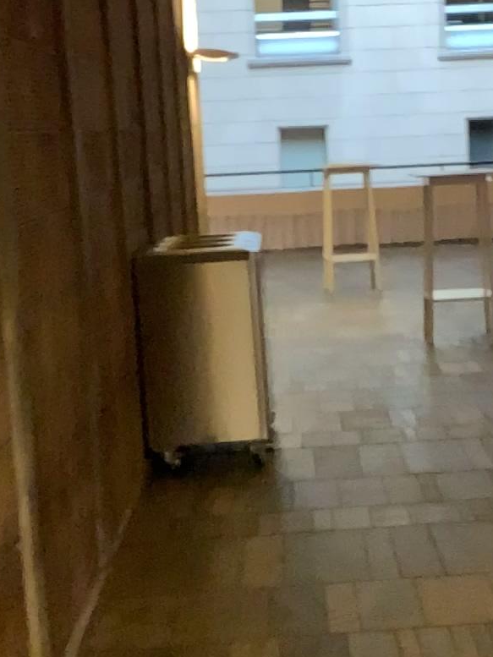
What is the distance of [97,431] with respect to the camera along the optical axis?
16.0ft

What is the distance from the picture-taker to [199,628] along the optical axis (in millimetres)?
4287

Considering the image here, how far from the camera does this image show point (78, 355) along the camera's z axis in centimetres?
462

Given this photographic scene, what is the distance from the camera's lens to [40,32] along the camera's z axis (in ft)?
13.5

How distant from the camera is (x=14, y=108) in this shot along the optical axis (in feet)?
12.0
